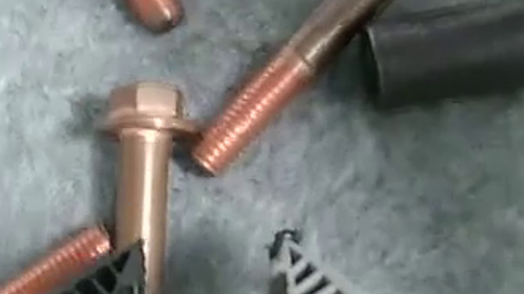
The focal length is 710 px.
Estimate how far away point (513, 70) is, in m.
0.134
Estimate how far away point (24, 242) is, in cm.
15.1
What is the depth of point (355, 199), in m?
0.143
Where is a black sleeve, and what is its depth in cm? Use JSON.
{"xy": [469, 49], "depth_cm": 13.3}
